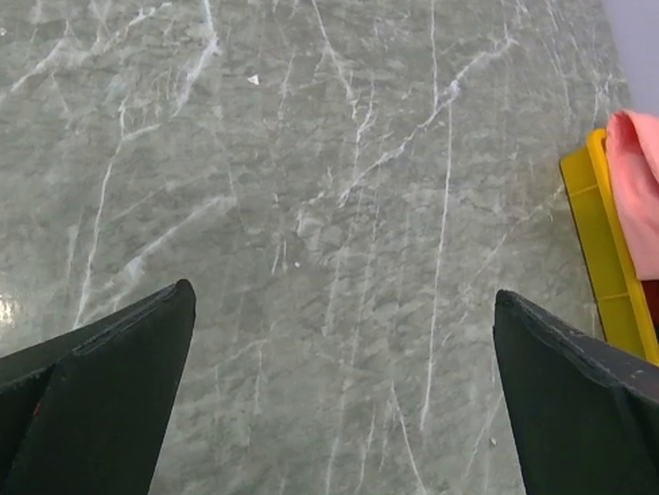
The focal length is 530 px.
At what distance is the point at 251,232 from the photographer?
0.41 m

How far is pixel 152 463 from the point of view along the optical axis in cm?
12.8

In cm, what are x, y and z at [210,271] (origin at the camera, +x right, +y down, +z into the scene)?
(-8.5, 1.7, 38.7)

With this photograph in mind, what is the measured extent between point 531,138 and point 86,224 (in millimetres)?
483

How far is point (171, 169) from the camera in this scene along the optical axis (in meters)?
0.39

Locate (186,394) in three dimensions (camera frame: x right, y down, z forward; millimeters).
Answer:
(-95, 98, 360)

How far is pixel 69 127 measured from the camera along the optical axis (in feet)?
1.19

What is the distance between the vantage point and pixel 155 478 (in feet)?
1.12

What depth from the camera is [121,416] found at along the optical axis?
0.360ft

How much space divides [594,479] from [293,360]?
330 millimetres

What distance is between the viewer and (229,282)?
1.286 feet

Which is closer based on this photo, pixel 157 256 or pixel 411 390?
pixel 157 256

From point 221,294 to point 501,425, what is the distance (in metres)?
0.29

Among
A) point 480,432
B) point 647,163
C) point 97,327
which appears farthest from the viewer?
point 647,163

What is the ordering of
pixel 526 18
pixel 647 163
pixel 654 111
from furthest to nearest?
1. pixel 654 111
2. pixel 526 18
3. pixel 647 163

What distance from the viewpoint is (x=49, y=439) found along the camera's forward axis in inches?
3.37

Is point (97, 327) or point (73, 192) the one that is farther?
point (73, 192)

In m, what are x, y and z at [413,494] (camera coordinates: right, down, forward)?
(0.068, 0.199, 0.424)

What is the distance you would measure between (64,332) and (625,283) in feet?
1.72

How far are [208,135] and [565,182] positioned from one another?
430 millimetres

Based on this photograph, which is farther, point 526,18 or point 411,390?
point 526,18

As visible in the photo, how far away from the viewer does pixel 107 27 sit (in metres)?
0.39

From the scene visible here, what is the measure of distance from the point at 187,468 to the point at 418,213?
0.29 m
